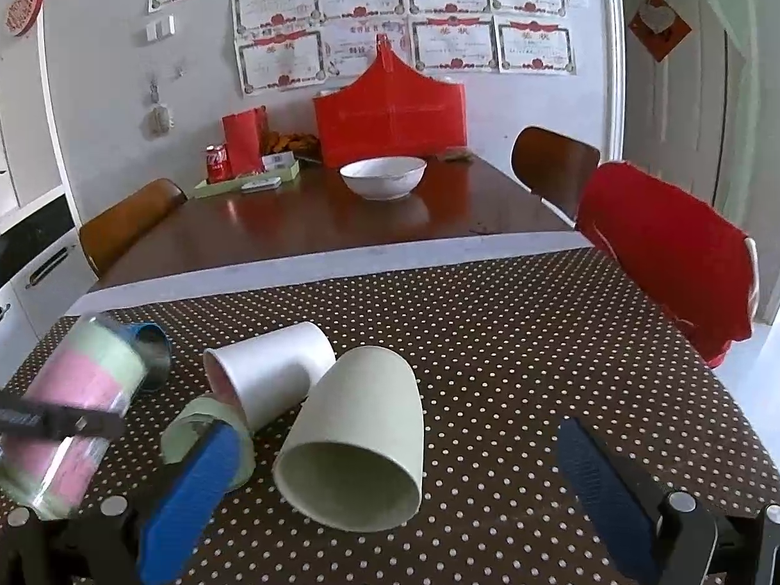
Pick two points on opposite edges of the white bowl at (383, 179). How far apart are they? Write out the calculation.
Actual span: about 15.2 cm
Edges: (344, 181), (422, 176)
Span in pixels = sqrt((422 - 344)^2 + (181 - 176)^2) = 78 px
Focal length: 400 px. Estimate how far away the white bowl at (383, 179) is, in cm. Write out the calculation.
Distance from the camera = focal length * actual span / span in pixels = 400 * 15.2 / 78 = 77.9 cm
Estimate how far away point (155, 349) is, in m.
0.35
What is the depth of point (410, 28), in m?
1.04
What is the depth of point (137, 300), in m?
0.50
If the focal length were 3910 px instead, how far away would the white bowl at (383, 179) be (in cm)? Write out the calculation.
Distance from the camera = focal length * actual span / span in pixels = 3910 * 15.2 / 78 = 761.9 cm
